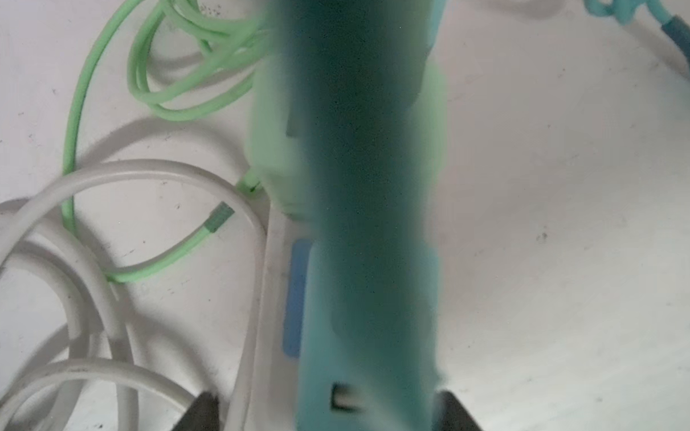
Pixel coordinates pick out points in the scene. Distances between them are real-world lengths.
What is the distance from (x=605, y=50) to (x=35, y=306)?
24.6 centimetres

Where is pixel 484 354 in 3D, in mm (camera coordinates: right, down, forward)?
(50, 46, 144)

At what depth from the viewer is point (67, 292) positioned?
15.2 cm

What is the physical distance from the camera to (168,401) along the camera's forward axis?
0.147 m

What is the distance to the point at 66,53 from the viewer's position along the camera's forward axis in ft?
0.526

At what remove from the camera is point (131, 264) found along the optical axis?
0.501 ft

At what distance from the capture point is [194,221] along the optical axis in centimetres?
15.3

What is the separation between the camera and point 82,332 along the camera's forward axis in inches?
5.95

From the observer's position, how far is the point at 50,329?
0.152m

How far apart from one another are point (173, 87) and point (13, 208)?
84mm

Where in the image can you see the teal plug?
(318, 389)

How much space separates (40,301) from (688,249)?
24.8 cm

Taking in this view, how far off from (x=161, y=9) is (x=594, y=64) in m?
0.178

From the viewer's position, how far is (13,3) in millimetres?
163

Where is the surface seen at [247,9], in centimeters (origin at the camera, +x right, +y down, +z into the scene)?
(-4.2, -8.3, 15.8)
